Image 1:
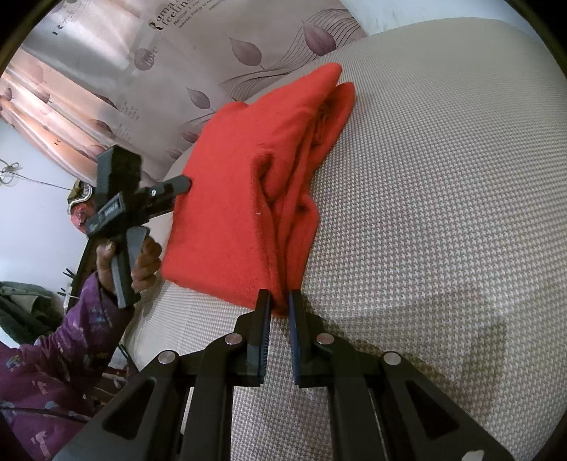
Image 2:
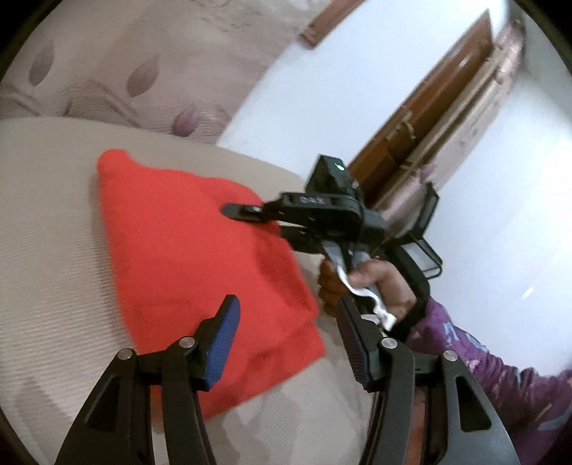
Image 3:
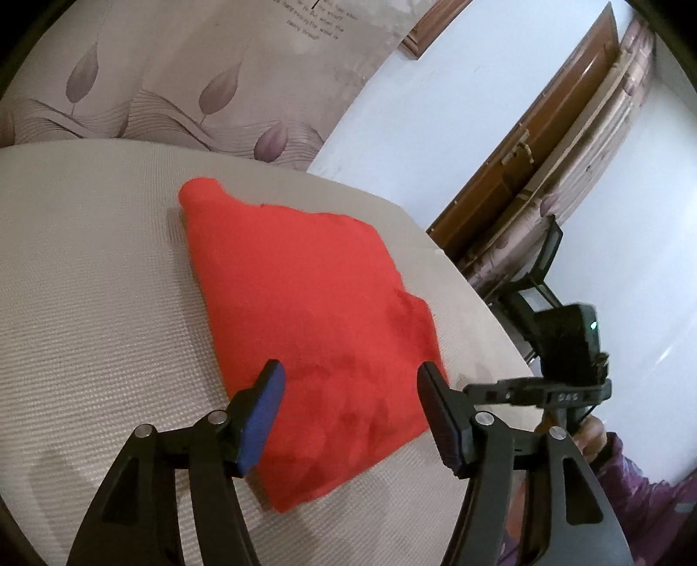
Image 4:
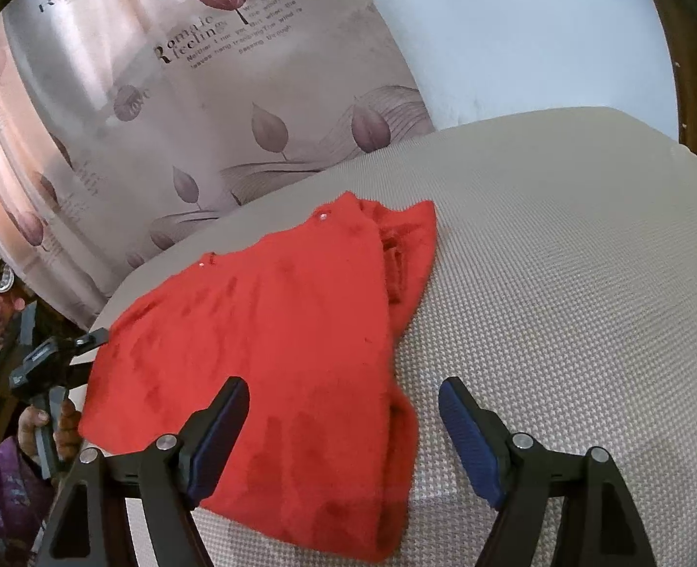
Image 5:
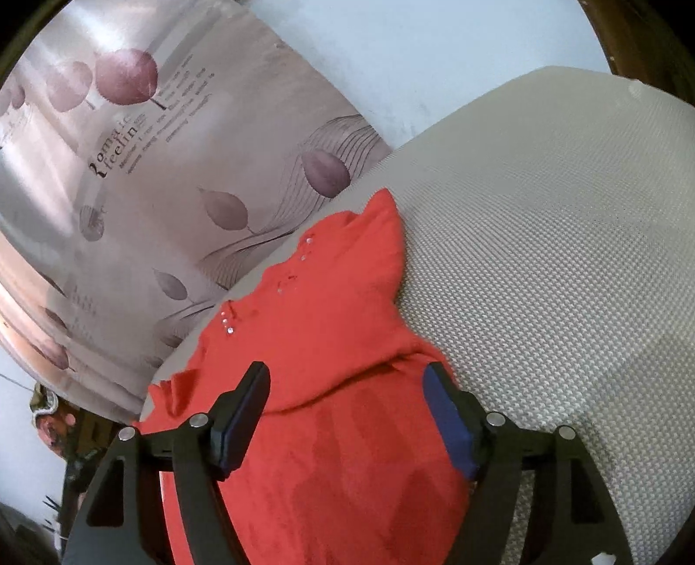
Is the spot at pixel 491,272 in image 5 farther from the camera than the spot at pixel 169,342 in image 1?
No
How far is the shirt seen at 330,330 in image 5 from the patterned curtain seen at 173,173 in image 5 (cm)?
32 cm
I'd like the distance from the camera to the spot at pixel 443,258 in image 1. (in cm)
8 cm
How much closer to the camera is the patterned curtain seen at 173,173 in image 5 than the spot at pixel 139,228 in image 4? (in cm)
28 cm
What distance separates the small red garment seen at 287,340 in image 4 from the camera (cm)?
18 cm
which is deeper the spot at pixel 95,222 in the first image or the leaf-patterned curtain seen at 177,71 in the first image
The leaf-patterned curtain seen at 177,71 in the first image
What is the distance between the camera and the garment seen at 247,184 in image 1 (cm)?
14 cm
